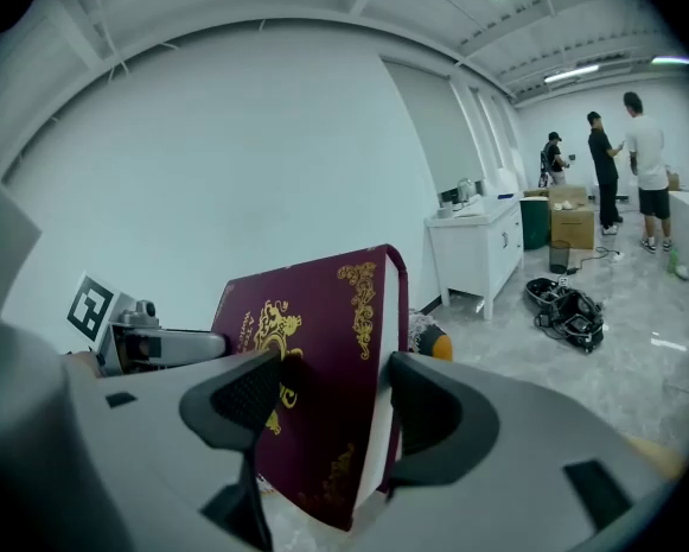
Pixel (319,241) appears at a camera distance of 3 ft.
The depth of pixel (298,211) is 3 ft.
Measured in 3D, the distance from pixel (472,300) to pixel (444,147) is 5 ft.
